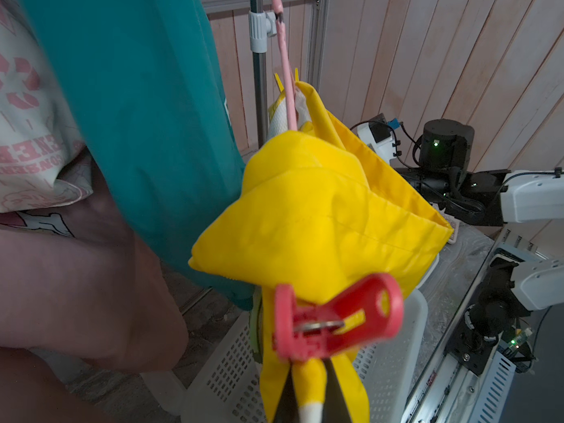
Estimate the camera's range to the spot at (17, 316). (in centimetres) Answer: 22.2
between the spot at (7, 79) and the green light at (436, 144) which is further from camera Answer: green light at (436, 144)
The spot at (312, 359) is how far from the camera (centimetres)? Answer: 8.1
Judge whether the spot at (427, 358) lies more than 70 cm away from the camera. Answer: No.
